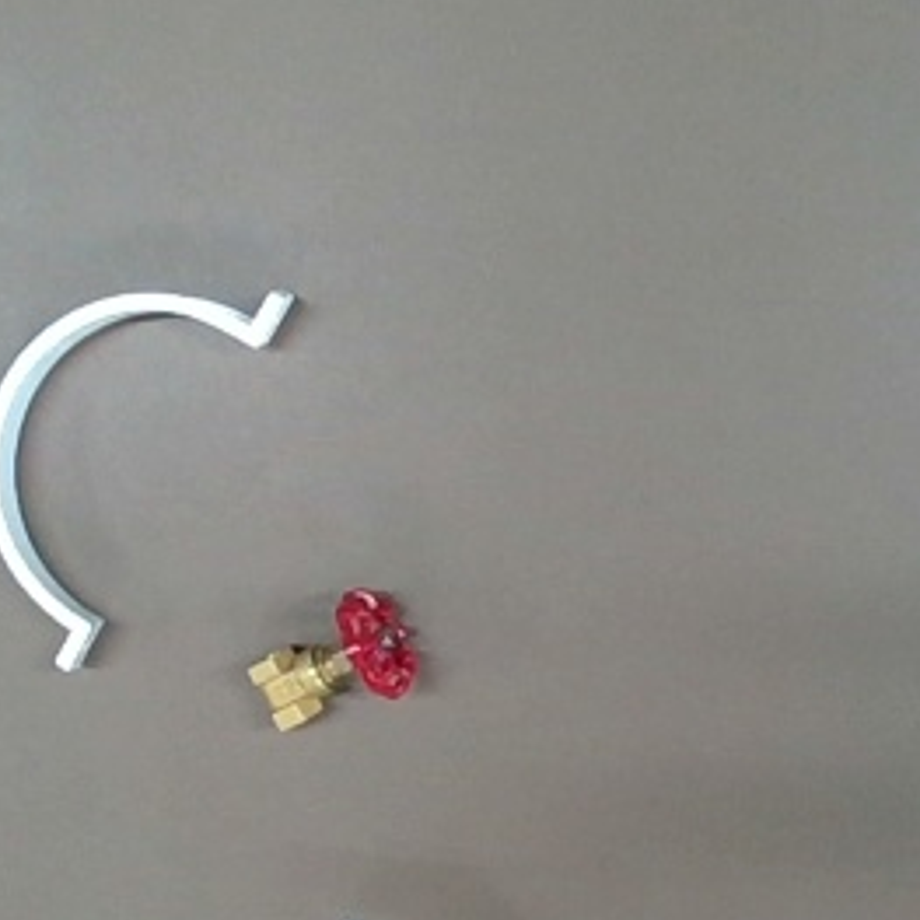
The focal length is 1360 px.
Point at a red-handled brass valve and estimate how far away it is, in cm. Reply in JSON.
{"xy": [299, 676], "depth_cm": 62.2}
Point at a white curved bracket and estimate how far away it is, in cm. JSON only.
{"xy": [5, 425], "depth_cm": 61.7}
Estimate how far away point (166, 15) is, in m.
0.602
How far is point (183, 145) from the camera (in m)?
0.611
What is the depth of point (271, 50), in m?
0.602
